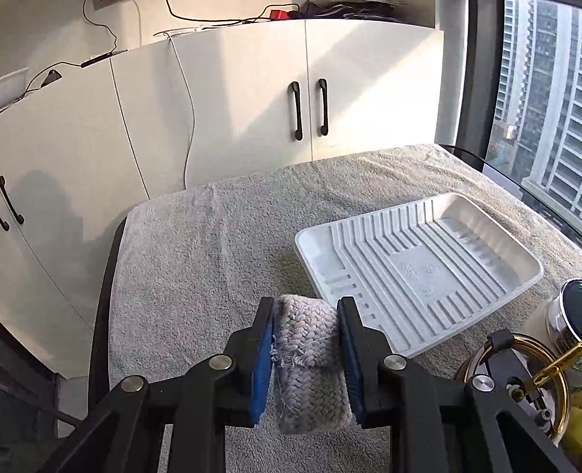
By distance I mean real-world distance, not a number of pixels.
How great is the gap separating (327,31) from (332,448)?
619 mm

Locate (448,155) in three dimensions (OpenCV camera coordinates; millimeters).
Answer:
(332, -172, 543)

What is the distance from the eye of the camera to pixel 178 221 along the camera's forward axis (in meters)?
0.42

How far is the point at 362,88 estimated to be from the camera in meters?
0.55

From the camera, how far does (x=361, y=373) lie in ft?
0.24

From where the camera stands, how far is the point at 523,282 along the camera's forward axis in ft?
0.92

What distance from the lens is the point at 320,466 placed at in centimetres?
16.9

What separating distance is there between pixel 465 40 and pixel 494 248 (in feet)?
1.81

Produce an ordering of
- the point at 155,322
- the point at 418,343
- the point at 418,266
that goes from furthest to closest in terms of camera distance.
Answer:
the point at 418,266 > the point at 155,322 > the point at 418,343

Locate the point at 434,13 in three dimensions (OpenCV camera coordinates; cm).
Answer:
(33.6, -53.6, 48.7)

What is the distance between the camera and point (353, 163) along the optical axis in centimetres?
52.8

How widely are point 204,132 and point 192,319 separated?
353 mm

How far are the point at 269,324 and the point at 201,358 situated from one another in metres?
0.18

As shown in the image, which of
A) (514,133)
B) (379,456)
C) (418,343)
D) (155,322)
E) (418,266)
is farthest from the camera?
(514,133)

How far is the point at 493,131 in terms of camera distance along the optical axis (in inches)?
25.07

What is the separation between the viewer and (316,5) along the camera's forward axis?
0.62 metres

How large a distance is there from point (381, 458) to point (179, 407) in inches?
7.53

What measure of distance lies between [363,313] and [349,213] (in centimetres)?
17.0

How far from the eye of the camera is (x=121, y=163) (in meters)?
0.46

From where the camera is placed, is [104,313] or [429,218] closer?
[104,313]

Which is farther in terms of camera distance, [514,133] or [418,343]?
[514,133]

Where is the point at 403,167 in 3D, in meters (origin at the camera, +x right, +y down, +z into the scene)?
(0.207, -0.128, 0.506)
